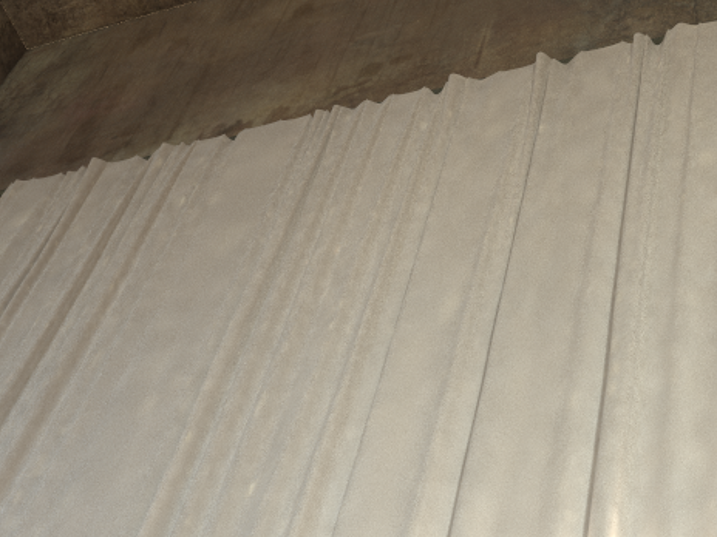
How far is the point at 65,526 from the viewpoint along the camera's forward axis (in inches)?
253

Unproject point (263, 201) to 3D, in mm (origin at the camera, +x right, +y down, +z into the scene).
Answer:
(-584, -405, 8329)

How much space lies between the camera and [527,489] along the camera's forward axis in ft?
18.2

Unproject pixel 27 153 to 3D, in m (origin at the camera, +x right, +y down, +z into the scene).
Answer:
(-2.63, -0.91, 10.76)

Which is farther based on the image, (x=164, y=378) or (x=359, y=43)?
(x=359, y=43)

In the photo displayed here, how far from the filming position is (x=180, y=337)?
24.4 ft

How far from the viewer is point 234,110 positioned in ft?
32.6

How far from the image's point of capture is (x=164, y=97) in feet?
34.8

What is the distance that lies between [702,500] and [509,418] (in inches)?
40.1

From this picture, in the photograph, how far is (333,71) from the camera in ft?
32.3

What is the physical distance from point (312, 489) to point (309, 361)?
98 centimetres

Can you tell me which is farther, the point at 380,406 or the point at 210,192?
the point at 210,192

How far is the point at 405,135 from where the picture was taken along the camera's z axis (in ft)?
27.2

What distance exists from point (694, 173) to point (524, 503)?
2238 mm

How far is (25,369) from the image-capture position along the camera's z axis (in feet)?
25.4

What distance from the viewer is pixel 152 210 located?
8.70 meters

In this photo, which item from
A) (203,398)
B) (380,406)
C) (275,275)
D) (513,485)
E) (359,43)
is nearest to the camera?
(513,485)

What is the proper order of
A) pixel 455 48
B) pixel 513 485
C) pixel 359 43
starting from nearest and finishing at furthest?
pixel 513 485, pixel 455 48, pixel 359 43

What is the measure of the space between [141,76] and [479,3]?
2.95 metres

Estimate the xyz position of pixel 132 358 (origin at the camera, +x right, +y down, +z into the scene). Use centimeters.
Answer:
(-126, 50, 746)

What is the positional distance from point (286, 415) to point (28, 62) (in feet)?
22.9

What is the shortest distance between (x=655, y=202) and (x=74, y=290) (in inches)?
140

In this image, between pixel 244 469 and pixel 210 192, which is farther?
pixel 210 192
